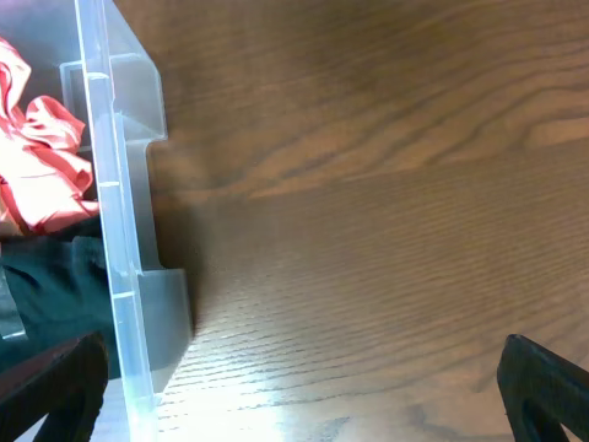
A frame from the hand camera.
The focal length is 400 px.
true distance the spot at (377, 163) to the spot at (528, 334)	7.0 inches
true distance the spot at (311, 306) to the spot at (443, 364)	4.4 inches
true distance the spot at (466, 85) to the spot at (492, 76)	0.8 inches
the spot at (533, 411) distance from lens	3.3 inches
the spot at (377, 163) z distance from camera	12.3 inches
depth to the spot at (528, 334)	12.0 inches
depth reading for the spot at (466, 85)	12.2 inches
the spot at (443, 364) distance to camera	12.1 inches
